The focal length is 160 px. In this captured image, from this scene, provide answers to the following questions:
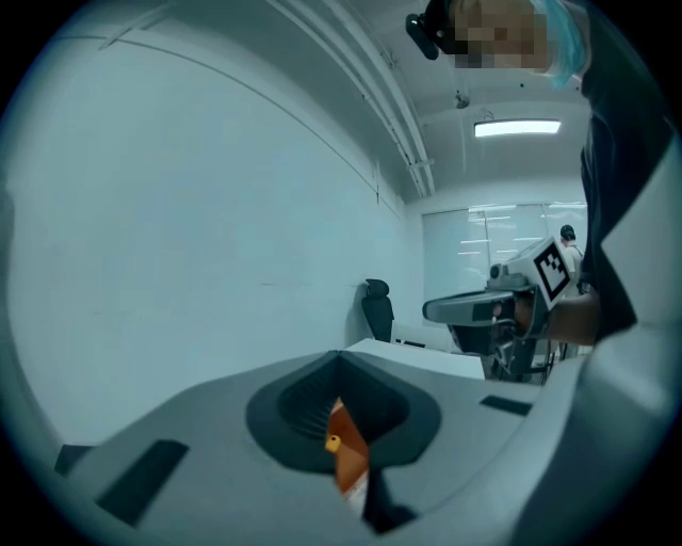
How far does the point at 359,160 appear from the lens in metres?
1.496

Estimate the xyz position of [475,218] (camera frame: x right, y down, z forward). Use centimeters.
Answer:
(231.0, -92.4, 215.5)

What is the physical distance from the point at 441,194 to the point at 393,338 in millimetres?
2916

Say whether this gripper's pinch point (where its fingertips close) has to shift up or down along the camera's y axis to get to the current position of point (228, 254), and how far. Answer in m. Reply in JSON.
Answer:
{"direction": "up", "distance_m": 0.128}

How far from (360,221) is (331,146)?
2.263ft

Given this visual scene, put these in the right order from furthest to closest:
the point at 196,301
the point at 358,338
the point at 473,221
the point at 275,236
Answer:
the point at 473,221 > the point at 358,338 > the point at 275,236 > the point at 196,301

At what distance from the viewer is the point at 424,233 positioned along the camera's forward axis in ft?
8.814

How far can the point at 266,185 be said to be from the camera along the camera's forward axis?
2.297ft

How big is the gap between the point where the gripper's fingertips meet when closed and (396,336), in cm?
95.5

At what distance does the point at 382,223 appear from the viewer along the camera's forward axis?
1838 millimetres

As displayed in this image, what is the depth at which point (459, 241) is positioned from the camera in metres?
2.310

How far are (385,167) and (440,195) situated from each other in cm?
128.5

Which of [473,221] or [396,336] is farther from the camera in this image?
[473,221]

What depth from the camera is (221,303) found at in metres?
0.545

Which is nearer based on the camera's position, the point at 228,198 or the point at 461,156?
the point at 228,198

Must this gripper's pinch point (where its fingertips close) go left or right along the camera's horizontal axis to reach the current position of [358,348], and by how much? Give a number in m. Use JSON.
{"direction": "right", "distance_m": 0.091}

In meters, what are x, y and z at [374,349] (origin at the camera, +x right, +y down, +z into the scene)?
(0.178, 0.387, 0.753)

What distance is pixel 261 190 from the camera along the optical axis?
681 mm

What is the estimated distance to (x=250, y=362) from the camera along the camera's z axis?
2.041 feet

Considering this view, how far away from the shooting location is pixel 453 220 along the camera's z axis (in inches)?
94.17

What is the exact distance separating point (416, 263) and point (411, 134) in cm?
199.6

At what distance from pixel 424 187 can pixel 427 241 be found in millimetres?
1004

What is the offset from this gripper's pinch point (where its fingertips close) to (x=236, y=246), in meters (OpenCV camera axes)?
(-0.438, -0.161, 0.489)

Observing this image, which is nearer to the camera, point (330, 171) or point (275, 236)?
point (275, 236)

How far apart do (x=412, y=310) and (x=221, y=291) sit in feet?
9.115

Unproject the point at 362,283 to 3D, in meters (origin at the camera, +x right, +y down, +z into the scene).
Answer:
(0.212, 0.095, 1.424)

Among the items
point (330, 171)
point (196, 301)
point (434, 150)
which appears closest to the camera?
point (196, 301)
